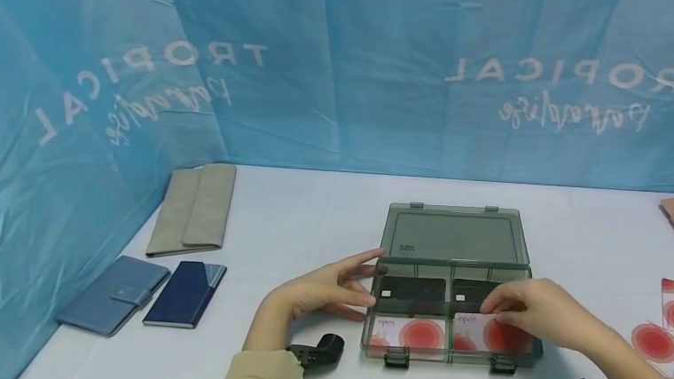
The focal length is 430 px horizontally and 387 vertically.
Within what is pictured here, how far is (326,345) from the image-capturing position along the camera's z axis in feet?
1.569

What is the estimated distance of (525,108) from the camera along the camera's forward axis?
602mm

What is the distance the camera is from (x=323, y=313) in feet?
1.800

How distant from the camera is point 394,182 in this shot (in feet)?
2.376

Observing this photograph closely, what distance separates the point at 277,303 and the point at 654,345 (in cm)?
43.4

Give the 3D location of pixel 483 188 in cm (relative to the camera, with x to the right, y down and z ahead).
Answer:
(24.2, -0.1, 68.5)

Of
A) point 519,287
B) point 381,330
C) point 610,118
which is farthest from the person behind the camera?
point 610,118

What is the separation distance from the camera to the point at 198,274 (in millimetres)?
606

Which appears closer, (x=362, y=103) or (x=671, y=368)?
(x=671, y=368)

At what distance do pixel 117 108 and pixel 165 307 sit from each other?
0.985 ft

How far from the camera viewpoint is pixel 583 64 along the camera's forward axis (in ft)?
1.769

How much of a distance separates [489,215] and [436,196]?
3.65 inches

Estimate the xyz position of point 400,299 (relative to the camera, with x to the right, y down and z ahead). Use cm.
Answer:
(8.0, 15.6, 53.7)

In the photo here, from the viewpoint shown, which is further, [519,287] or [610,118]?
[610,118]

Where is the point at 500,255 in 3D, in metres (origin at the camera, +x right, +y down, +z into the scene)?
(0.218, 0.100, 0.546)

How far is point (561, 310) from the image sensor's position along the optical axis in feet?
1.183

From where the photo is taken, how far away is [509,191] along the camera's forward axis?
670 millimetres

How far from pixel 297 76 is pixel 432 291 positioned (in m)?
0.392

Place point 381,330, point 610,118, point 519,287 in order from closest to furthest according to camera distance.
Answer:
point 519,287, point 381,330, point 610,118

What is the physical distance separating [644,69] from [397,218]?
41.4 cm

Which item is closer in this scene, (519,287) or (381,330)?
(519,287)

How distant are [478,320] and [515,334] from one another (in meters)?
0.043

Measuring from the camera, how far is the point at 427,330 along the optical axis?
495 mm
